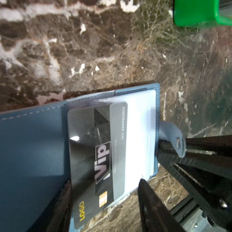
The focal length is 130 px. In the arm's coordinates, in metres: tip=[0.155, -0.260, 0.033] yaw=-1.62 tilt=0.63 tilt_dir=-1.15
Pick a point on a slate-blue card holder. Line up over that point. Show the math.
Slate-blue card holder: pixel (3, 160)
Where the gripper would land: (96, 179)
Offset right in the image ≈ -0.055 m
Offset up in the image ≈ 0.027 m
Image right, in the arm's axes = (cos(yaw), sin(yaw)) = (cos(-1.62), sin(-1.62)) = (-0.049, -0.999)
Image up, in the arm's axes = (-sin(yaw), cos(yaw)) = (0.999, -0.049)
Move = offset right · image right + offset up · image up = -0.055 · (-0.049, -0.999) + 0.027 · (0.999, -0.049) = (0.030, 0.054) m
Target = tip + move = (0.155, -0.260) + (0.030, 0.054) = (0.185, -0.206) m
Length of the move = √(0.030² + 0.054²) = 0.062 m
Lined up already (within 0.02 m)? 0.062 ≥ 0.02, so no
